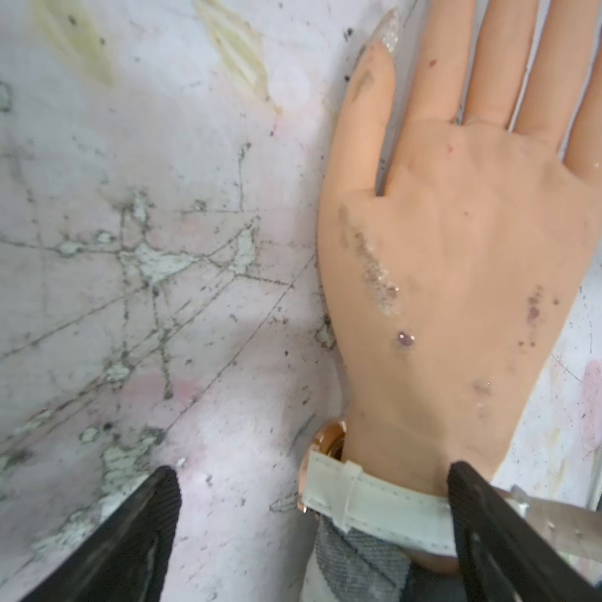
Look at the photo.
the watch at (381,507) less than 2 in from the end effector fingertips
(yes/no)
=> Yes.
